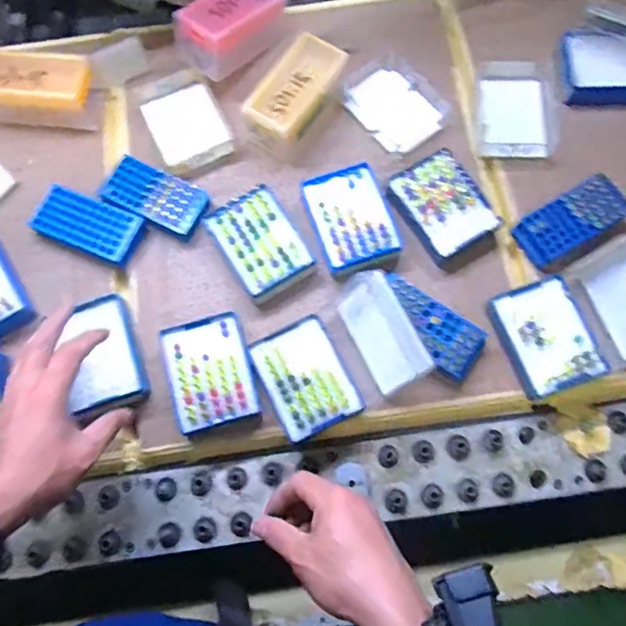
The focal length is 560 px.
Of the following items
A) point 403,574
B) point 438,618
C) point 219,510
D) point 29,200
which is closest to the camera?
point 438,618

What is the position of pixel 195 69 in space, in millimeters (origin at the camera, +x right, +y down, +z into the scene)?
(-134, -277, 632)

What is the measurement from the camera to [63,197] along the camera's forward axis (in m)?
0.599

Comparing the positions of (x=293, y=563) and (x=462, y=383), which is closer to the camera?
(x=293, y=563)

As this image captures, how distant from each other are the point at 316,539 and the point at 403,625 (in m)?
0.083

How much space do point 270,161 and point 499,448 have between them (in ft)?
1.293

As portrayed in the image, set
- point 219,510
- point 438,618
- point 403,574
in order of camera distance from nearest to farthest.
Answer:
point 438,618
point 403,574
point 219,510

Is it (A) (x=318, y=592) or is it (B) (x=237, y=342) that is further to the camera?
(B) (x=237, y=342)

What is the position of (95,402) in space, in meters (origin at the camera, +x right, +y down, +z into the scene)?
(-0.207, 0.085, 0.528)

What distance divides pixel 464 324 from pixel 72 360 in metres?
0.359

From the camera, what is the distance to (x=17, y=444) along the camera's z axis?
40.3 centimetres

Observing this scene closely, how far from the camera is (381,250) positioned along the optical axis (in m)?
0.571

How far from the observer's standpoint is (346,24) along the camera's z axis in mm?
674

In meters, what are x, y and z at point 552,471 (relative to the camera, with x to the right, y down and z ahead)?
(0.235, 0.156, 0.548)

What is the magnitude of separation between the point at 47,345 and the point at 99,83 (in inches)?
13.96

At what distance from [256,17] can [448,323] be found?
403mm

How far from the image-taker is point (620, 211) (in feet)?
1.909

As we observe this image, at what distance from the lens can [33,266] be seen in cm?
59.9

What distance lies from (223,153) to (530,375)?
40.0 centimetres

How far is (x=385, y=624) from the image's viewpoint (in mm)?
360

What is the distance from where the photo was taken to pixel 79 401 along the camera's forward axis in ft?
1.712

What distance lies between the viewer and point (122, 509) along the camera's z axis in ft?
1.771
